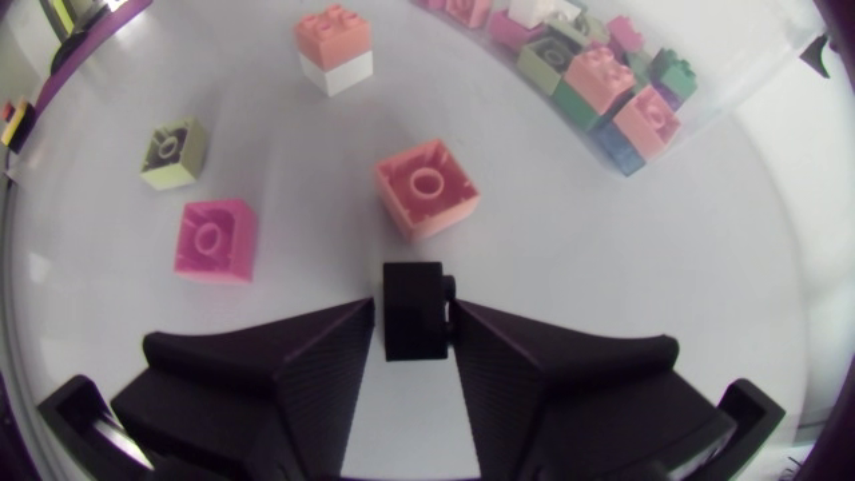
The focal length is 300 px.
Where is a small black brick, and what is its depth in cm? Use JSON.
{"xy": [416, 310], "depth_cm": 9.7}
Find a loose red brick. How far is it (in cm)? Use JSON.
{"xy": [428, 190], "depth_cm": 12.2}
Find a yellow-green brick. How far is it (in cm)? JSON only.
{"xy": [175, 151], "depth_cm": 11.6}
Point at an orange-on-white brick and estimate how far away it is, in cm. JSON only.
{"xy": [334, 48], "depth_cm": 13.2}
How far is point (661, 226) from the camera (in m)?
0.15
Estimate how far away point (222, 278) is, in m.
0.10
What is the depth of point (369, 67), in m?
0.16
